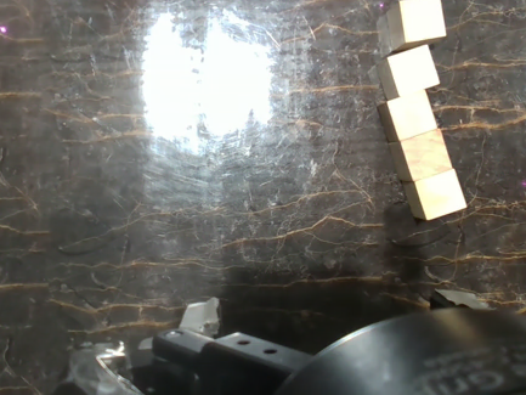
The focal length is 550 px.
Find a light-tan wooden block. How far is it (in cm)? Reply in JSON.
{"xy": [419, 152], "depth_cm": 39.4}
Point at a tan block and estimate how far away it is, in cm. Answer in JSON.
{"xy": [411, 26], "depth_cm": 39.1}
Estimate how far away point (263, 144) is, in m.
0.42
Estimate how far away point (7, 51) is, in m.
0.42
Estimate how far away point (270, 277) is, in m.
0.43
